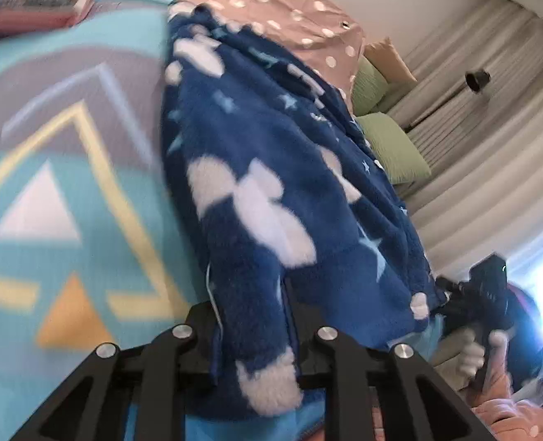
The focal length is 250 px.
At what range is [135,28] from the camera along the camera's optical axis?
229mm

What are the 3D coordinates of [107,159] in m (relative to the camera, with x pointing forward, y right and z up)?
(0.112, -0.087, 0.033)

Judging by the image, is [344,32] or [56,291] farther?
[344,32]

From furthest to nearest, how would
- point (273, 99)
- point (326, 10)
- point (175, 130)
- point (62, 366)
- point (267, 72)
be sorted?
1. point (326, 10)
2. point (267, 72)
3. point (273, 99)
4. point (175, 130)
5. point (62, 366)

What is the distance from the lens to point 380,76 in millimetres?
1393

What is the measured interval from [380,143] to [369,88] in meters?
0.44

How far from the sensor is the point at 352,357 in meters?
0.07

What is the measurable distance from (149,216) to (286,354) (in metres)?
0.09

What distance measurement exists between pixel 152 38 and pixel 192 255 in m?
0.28

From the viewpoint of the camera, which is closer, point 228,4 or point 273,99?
point 273,99

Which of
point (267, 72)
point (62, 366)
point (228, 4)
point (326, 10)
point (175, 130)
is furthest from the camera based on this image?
point (326, 10)

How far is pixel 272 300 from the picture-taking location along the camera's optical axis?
9.4 cm

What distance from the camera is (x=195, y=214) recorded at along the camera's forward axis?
0.12 m

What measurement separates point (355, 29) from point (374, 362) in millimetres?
1701

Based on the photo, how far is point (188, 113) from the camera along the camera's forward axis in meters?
0.14

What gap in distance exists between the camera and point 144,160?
12.9cm

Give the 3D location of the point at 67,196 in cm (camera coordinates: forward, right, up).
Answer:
(8.8, -9.2, 1.1)

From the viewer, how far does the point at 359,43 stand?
3.984 ft

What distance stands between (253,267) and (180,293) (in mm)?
38

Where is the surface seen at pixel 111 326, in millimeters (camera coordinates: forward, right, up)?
(79, -62, -42)

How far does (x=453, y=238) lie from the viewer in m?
1.17

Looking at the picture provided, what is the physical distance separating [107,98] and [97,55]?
0.295 feet

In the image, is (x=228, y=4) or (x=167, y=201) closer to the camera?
(x=167, y=201)
